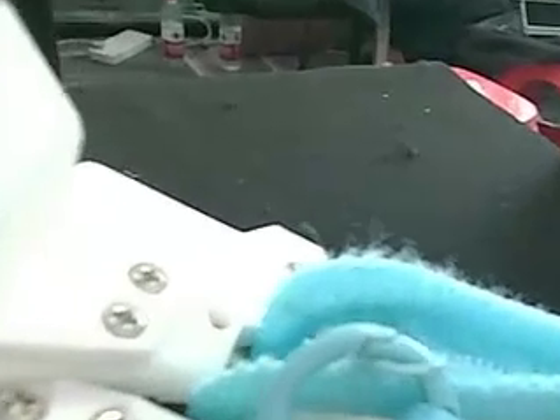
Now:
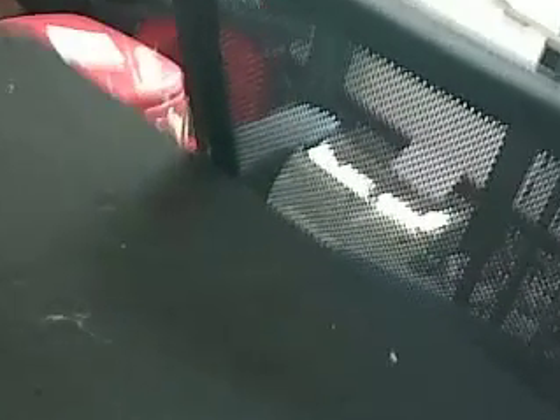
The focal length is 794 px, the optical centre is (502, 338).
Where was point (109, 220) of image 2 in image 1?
[507, 213]
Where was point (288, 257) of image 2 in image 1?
out of view
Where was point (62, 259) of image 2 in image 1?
[471, 242]
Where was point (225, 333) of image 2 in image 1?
out of view
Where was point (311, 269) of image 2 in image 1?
out of view
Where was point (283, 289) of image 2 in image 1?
out of view
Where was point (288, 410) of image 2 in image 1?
out of view
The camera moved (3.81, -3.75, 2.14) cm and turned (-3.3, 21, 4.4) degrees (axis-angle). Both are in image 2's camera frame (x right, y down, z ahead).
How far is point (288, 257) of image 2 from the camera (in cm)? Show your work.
Same point in image 1: out of view, so can't triangulate
Estimated depth ≈ 51.7 cm
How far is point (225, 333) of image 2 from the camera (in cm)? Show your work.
Same point in image 1: out of view, so can't triangulate
Estimated depth ≈ 44.5 cm
